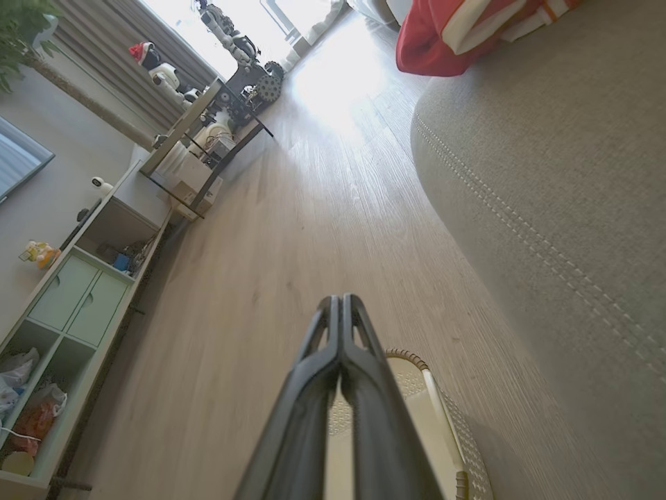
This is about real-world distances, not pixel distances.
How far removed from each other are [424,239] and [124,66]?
3758 millimetres

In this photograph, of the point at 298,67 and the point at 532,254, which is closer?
the point at 532,254

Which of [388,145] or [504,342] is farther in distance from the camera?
[388,145]

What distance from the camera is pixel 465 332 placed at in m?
0.573

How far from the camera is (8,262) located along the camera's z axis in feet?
5.857

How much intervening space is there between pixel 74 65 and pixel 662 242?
14.154 ft

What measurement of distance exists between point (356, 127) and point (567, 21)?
1243 millimetres

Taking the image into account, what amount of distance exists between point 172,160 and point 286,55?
6.245 feet

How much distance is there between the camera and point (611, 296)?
0.508 ft

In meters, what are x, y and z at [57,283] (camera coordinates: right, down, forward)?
(-1.250, 0.154, 1.563)

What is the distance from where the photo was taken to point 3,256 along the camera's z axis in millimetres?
1781

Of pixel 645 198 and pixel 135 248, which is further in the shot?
pixel 135 248

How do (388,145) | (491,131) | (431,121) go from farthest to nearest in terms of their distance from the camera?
(388,145)
(431,121)
(491,131)

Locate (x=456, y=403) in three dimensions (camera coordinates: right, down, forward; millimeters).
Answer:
(186, 232, 520)

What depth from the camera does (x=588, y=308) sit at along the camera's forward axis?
0.165 meters

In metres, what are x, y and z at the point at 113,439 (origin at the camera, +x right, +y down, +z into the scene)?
(-0.861, 0.745, 1.344)

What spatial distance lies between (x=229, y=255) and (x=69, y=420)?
2.917 feet

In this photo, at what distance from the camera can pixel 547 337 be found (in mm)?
190

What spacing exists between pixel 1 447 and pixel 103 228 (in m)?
1.317

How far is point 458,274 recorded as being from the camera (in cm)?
65.2

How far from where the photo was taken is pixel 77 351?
5.029ft

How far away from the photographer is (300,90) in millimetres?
2662

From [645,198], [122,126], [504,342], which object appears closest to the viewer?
[645,198]
